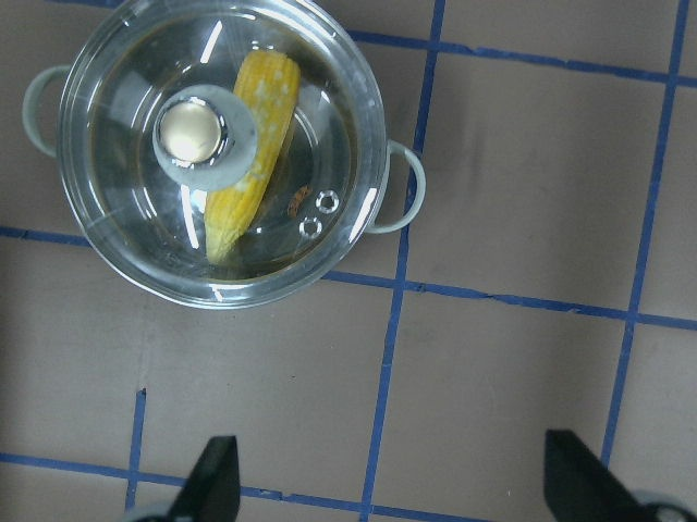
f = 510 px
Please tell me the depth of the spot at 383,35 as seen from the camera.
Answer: 49.0 centimetres
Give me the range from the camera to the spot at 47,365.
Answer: 52.0 centimetres
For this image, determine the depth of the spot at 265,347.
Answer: 51.6 centimetres
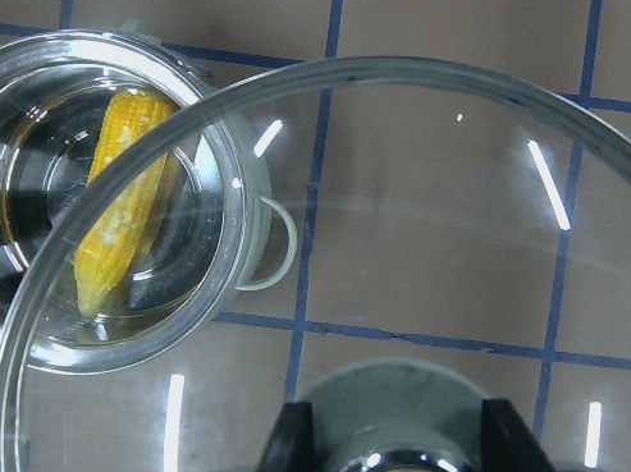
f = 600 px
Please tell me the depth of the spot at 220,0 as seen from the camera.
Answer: 53.5 centimetres
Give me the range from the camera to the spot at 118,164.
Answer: 19.0 centimetres
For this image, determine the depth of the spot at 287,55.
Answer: 53.7 centimetres
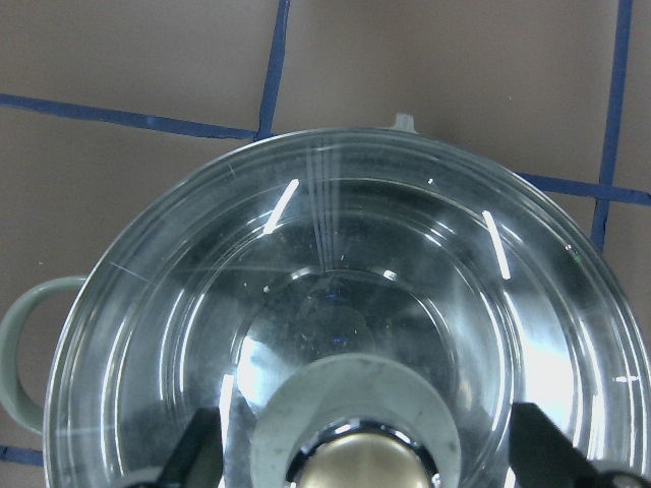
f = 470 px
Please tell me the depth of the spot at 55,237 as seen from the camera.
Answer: 32.3 centimetres
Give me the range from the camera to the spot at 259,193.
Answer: 20.0 centimetres
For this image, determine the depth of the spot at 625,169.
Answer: 33.1 centimetres
